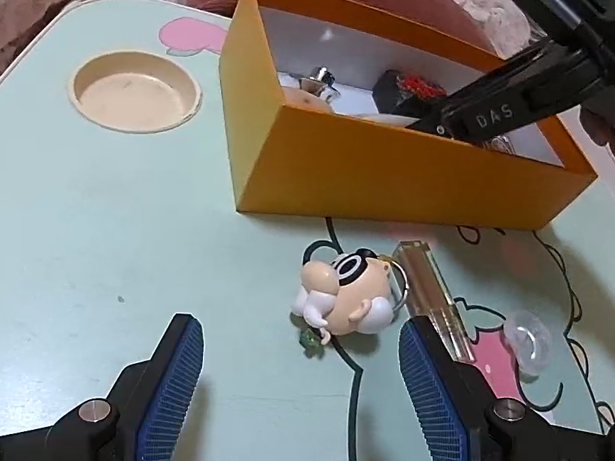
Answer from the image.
Operator: How broad is the small pale figurine near 342,297?
Robot: About 1.6 in.
Operator: Find the depth of the small pale figurine near 342,297.
Robot: About 6.4 in.
Operator: Camera distance of the orange box near 294,159?
Robot: About 7.3 in.
